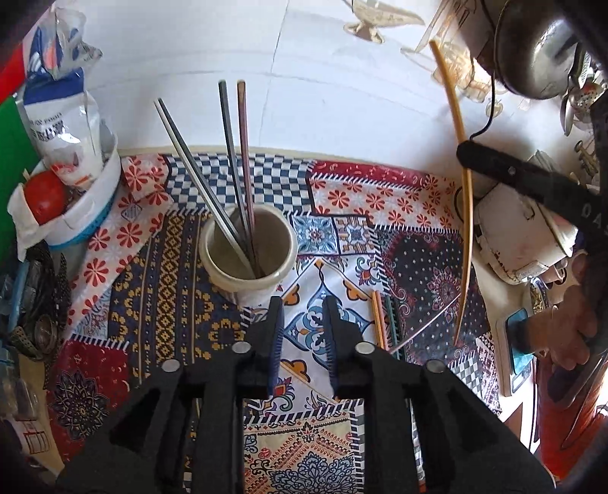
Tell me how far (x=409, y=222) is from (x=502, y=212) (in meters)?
0.233

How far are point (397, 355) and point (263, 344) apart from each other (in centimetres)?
26.5

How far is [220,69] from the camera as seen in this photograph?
0.218m

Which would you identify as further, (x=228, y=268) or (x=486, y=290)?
(x=486, y=290)

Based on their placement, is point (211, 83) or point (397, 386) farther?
point (211, 83)

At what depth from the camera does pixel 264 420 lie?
8.20 inches

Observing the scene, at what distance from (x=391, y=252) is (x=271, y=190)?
21.7cm

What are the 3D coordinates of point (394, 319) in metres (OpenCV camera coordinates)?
(0.130, 0.108, 0.309)

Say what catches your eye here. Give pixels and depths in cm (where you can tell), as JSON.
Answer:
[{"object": "white tiled wall", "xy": [304, 95], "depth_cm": 27.2}, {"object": "white rice cooker", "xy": [521, 231]}, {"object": "white tub", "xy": [79, 212]}, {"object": "patchwork cloth", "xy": [182, 288], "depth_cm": 25.8}, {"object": "orange chopstick", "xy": [377, 319], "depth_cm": 29.9}, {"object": "cream cup", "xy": [249, 252], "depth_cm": 23.8}]

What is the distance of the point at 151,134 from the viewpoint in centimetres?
27.7

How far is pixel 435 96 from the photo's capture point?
266 millimetres

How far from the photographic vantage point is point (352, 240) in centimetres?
35.7

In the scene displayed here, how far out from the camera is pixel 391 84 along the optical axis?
0.257m

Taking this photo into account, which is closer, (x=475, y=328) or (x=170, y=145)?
(x=170, y=145)

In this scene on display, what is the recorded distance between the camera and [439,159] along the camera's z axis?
392 mm

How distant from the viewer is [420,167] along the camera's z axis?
0.410 meters

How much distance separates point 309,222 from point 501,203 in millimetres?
428

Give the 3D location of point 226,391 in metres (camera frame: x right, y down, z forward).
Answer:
(-0.024, 0.046, 0.059)
